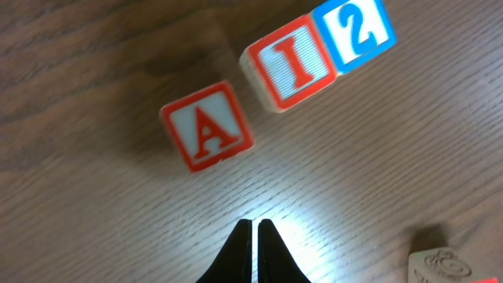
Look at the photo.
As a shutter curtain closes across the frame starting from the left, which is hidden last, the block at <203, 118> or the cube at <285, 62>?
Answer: the cube
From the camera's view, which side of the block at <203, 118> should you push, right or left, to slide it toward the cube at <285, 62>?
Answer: left
